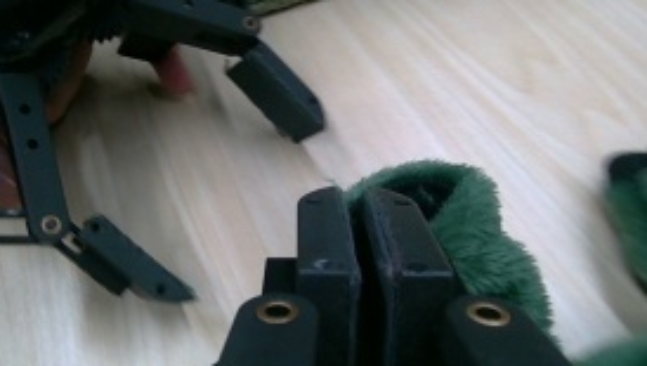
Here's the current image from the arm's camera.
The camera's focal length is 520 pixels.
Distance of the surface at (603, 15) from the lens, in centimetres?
I'd say 25.2 centimetres.

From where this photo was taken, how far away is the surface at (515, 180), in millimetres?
About 199 millimetres from the camera.

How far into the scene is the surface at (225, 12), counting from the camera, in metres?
I'd estimate 0.185 metres.

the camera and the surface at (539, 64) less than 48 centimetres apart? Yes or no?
yes

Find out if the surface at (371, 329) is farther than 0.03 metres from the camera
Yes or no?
yes

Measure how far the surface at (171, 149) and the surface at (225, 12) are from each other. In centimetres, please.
They're about 6.5 centimetres apart.

